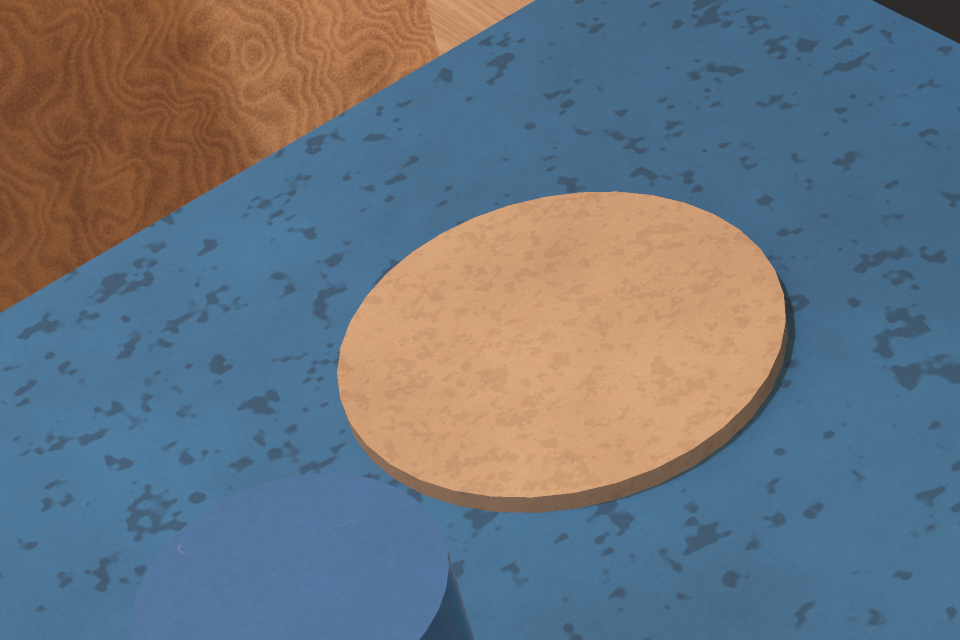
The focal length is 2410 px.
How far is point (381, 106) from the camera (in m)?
0.541
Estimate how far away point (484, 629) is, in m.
0.415
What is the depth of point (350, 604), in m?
0.219
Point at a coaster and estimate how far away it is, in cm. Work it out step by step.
Location: (563, 352)
Endpoints: (342, 404), (784, 299)
Apparent size = sqrt((784 - 342)^2 + (404 - 299)^2) = 454 px
Actual size ≈ 8.7 cm
Distance from the camera = focal length * actual size / apparent size = 2410 * 8.7 / 454 = 46.2 cm
